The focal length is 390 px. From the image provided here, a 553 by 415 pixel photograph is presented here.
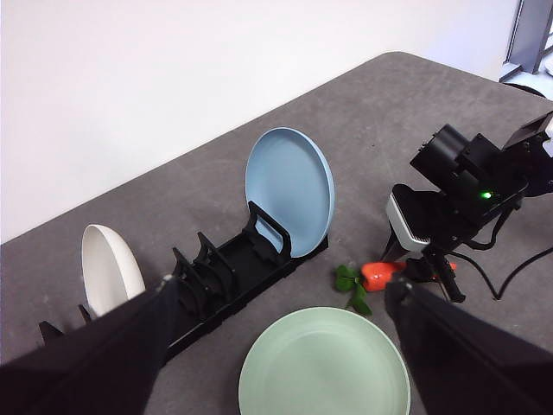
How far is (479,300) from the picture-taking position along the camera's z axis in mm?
550

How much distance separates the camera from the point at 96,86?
2.370ft

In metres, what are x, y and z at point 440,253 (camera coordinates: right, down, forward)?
(0.189, 0.055, 0.473)

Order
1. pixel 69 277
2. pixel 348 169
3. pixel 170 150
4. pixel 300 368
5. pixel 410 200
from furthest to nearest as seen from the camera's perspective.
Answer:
pixel 170 150 → pixel 348 169 → pixel 69 277 → pixel 300 368 → pixel 410 200

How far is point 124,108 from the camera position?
30.51 inches

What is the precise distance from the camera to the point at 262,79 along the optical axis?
0.935 m

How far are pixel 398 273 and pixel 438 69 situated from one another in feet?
2.297

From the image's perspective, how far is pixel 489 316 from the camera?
53.1 centimetres

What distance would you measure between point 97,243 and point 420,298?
1.623ft

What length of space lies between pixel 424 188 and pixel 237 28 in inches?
19.92

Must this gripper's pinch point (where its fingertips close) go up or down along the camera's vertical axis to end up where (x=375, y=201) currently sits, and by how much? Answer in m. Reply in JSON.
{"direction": "up", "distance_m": 0.038}

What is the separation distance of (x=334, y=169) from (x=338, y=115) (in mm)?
205

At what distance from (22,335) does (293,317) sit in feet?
1.381

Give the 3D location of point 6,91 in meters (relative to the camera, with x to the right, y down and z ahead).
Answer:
(-0.452, -0.191, 0.643)

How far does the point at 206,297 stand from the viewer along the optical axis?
1.879ft

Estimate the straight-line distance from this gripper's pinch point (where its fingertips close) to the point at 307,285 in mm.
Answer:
484

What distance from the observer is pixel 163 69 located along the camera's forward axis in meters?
0.782

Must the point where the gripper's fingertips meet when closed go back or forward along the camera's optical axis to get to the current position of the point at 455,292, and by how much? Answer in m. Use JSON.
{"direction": "forward", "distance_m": 0.337}

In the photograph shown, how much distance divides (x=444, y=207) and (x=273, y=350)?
11.24 inches

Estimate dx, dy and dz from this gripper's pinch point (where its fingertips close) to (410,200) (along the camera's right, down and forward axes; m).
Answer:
(0.152, -0.036, 0.333)

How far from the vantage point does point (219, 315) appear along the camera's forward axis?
567 mm

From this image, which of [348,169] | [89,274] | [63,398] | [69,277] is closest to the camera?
[63,398]

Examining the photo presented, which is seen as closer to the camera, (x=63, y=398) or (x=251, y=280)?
(x=63, y=398)

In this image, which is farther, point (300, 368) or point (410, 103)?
point (410, 103)

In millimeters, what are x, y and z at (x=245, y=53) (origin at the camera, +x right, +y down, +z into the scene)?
(-82, -344, 873)

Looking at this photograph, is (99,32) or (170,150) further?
(170,150)

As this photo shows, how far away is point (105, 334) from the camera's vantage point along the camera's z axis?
9.1 centimetres
